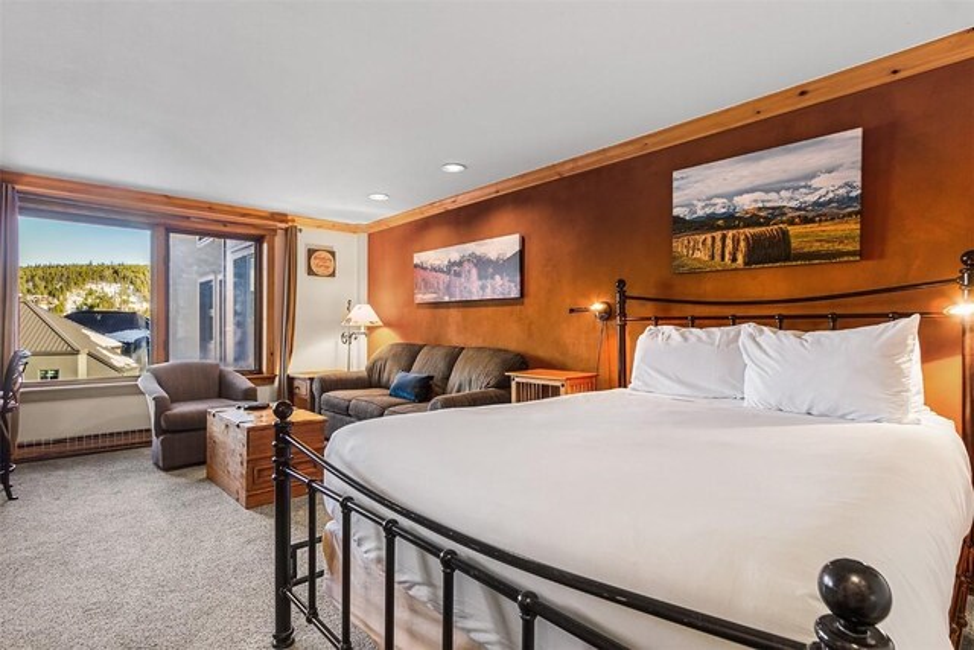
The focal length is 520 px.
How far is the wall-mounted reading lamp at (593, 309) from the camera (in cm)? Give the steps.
Opposite edges: (569, 308), (611, 318)
Physical size ≈ 30.3 cm
Size in the image = sqrt((611 - 569)^2 + (318 - 308)^2) = 43 px
Distance from the camera = focal length * physical size / size in the image = 520 * 30.3 / 43 = 366.4 cm
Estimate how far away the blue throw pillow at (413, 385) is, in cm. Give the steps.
Opposite edges: (389, 387), (432, 387)
Physical size ≈ 36.7 cm
Size in the image = 432 - 389 = 43 px
Distance from the camera = focal length * physical size / size in the image = 520 * 36.7 / 43 = 443.8 cm
